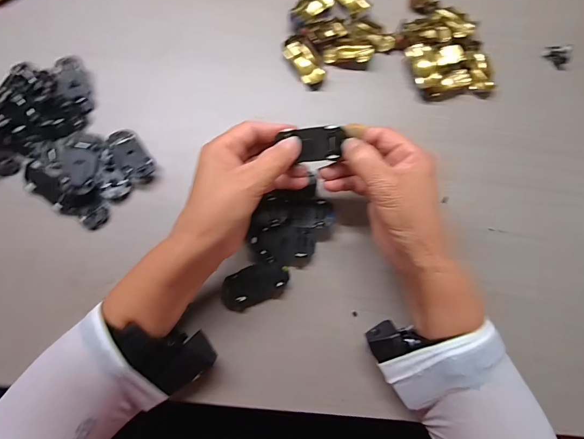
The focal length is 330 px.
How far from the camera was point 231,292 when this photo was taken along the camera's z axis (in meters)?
0.327

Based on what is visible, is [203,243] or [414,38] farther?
[414,38]

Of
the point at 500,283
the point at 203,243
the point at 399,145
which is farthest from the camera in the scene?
the point at 500,283

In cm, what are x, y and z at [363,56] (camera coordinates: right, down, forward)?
(8.7, -19.8, 38.7)

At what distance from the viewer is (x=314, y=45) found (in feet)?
1.260

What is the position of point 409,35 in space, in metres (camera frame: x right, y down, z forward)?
(0.142, -0.223, 0.386)

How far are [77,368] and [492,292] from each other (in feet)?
2.424

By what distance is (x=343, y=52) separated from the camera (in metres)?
0.394

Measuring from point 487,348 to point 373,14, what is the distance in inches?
15.70

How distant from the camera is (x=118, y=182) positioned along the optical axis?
0.351 metres

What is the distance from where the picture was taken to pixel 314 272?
0.350 metres

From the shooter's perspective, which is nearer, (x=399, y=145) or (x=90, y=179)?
(x=399, y=145)

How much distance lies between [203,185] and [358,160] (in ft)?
0.410

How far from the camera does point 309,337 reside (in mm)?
345

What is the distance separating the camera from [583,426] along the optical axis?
628mm

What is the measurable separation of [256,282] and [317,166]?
5.11 inches

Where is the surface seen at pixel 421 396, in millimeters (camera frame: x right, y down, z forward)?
(110, 149, 288)

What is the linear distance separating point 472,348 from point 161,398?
25.8 cm

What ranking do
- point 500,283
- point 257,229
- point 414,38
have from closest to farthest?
point 257,229, point 414,38, point 500,283

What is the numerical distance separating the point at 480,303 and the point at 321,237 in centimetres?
15.6

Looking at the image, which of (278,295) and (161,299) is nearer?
(161,299)

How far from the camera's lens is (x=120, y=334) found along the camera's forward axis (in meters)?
0.257

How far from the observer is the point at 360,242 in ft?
1.144
